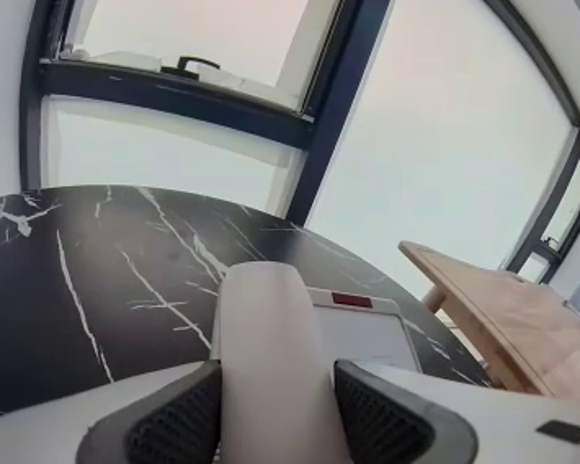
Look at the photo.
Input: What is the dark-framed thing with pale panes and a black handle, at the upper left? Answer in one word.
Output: Window
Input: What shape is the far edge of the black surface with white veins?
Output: Curved, like a circle
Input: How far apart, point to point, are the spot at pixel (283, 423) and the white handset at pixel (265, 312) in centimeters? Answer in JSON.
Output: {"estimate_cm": 5}
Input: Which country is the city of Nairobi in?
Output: Kenya
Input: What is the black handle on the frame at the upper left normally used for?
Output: Opening and closing the window
